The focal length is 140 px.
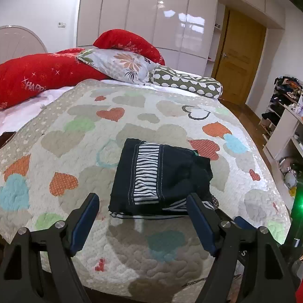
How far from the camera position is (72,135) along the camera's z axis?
0.340 meters

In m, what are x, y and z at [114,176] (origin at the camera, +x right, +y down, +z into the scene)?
(-0.072, 0.047, 0.267)

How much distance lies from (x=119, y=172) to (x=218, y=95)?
76.6 centimetres

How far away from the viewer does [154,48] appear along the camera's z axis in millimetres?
867

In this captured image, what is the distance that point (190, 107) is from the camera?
55.9 cm

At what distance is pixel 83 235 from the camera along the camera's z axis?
7.2 cm

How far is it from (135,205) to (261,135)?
100.39 inches

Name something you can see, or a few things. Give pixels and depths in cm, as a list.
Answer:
- quilt [167,254]: 17.4 cm

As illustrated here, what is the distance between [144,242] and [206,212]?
14.4cm

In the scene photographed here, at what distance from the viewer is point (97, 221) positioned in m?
0.195

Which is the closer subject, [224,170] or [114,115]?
[224,170]

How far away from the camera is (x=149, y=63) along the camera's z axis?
2.845 ft

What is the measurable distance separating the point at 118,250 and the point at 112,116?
1.238ft

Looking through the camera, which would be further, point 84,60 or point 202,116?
point 84,60

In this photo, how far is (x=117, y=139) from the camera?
0.352 m

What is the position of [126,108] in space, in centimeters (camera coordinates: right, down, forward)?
(-8.4, -14.8, 47.9)

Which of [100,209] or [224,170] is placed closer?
[100,209]

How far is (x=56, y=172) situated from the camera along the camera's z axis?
0.802 feet
